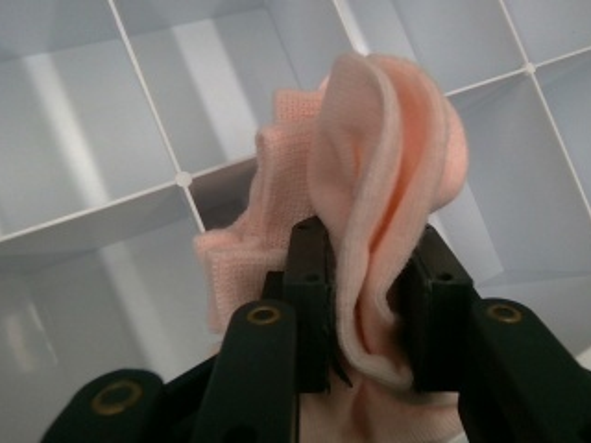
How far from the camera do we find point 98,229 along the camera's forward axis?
0.389 ft

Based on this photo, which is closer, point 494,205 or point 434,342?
point 434,342

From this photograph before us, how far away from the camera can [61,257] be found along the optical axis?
0.451ft

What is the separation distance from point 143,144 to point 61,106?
3.0 centimetres

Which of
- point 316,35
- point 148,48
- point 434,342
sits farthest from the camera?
point 148,48

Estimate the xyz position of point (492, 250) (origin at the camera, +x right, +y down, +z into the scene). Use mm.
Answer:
(90, 13, 176)

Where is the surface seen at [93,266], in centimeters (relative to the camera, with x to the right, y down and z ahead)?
(-7.0, 1.6, 14.5)

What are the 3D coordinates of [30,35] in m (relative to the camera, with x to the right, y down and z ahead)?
(-0.087, -0.062, 0.140)

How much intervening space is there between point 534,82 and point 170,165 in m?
0.13

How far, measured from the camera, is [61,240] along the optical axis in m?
0.11

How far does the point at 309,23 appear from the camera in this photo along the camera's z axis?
0.14m

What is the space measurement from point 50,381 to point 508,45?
0.633 ft

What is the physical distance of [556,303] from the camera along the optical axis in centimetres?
12.4

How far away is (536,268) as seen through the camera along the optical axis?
6.22 inches

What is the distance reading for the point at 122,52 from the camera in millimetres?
156

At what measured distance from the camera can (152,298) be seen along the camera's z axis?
0.15m

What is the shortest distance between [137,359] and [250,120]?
0.319 ft

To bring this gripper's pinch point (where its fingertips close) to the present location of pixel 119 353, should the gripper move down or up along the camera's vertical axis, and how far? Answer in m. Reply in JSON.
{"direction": "down", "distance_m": 0.039}

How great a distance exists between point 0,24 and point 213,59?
6.6 cm

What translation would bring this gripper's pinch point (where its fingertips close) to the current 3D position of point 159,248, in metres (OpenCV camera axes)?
(-0.067, 0.003, 0.039)

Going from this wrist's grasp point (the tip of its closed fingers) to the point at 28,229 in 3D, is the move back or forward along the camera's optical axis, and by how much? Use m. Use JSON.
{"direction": "back", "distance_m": 0.017}

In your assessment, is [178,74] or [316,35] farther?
[178,74]

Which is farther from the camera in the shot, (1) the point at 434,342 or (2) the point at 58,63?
(2) the point at 58,63

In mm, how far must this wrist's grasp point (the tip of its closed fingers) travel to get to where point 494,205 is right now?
90

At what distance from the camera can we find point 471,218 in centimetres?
17.7

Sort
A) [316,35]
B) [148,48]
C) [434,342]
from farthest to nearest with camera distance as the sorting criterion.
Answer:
1. [148,48]
2. [316,35]
3. [434,342]
